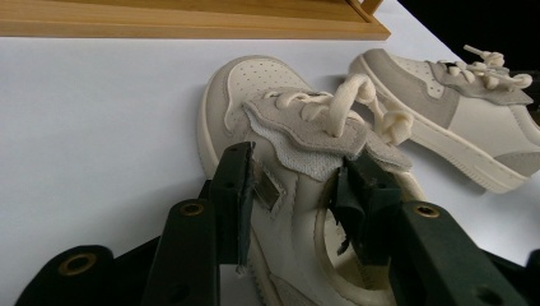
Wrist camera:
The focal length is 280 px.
farther object (pixel (x=149, y=193) | pixel (x=120, y=55)):
Pixel (x=120, y=55)
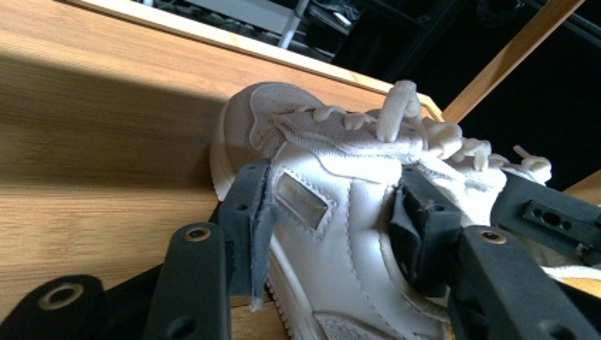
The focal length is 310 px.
farther object (pixel (x=501, y=233) | pixel (x=444, y=84)):
Pixel (x=444, y=84)
